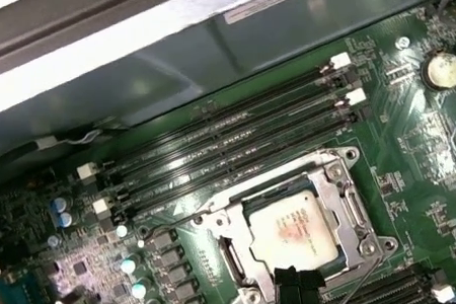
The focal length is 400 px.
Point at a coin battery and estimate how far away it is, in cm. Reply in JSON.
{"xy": [443, 69], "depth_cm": 22.1}
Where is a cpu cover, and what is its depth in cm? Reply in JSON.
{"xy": [352, 211], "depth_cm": 22.1}
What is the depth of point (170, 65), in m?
0.144
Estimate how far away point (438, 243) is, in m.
0.227
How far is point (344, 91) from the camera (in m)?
0.224
